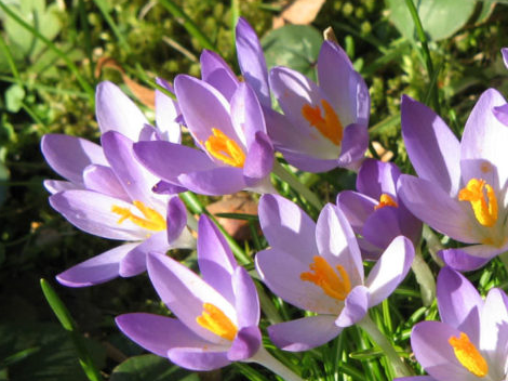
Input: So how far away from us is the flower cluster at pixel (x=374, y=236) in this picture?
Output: Approximately 29.4 cm.
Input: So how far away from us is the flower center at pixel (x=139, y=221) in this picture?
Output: Approximately 32.8 cm.
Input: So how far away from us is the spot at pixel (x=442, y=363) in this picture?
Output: Approximately 29.1 cm.
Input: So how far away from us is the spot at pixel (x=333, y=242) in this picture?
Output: Approximately 29.7 cm.
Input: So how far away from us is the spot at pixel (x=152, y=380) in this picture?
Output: Approximately 36.8 cm.
